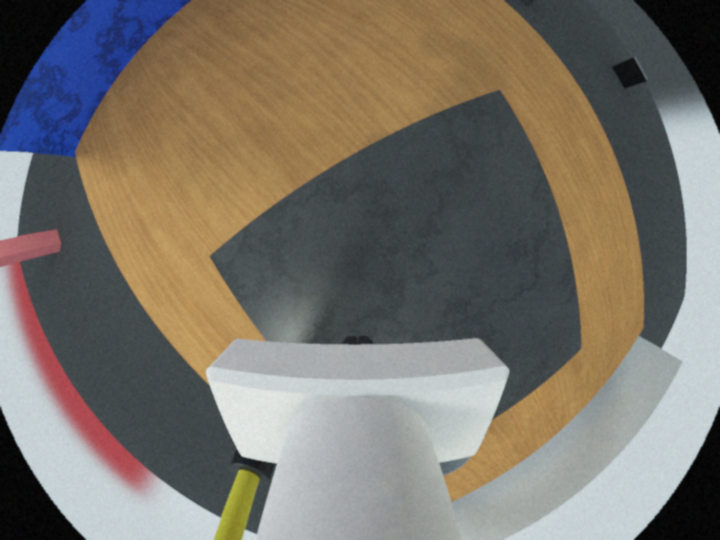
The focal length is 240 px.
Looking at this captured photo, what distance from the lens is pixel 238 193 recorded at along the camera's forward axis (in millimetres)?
238

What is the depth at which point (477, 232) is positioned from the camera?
0.25 meters

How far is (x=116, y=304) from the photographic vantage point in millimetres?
1085

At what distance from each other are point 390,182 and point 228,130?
20.4 cm

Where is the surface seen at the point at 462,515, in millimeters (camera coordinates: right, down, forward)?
(295, 707, 378)

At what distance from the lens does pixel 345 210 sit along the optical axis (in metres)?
0.25

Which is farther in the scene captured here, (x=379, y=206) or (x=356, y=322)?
(x=356, y=322)

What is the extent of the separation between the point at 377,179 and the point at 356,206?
1.45 inches

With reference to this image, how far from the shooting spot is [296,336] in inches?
10.81

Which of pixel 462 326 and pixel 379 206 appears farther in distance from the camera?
pixel 462 326

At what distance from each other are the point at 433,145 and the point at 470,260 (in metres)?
0.14

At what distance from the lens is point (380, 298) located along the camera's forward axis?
267 millimetres

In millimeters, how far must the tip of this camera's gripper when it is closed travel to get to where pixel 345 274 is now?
115

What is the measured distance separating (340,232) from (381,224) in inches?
1.74

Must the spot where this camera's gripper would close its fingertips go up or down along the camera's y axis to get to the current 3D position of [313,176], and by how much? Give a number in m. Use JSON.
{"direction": "up", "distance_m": 0.145}

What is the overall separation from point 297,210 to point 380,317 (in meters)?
0.15

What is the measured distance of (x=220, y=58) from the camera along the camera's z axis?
0.637 ft

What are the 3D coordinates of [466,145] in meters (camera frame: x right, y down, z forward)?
(0.123, -0.144, 0.232)

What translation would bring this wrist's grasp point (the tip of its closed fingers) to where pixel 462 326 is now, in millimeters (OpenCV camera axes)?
(131, 26, 125)

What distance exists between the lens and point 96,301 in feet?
3.53

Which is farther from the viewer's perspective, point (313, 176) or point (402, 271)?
point (402, 271)

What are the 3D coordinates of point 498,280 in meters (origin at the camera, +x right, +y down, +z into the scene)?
(0.175, 0.013, 0.267)

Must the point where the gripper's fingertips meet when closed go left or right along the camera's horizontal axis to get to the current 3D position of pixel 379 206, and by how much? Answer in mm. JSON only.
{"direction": "right", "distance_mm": 22}

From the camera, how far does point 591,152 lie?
22.9cm

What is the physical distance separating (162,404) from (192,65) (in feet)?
7.40
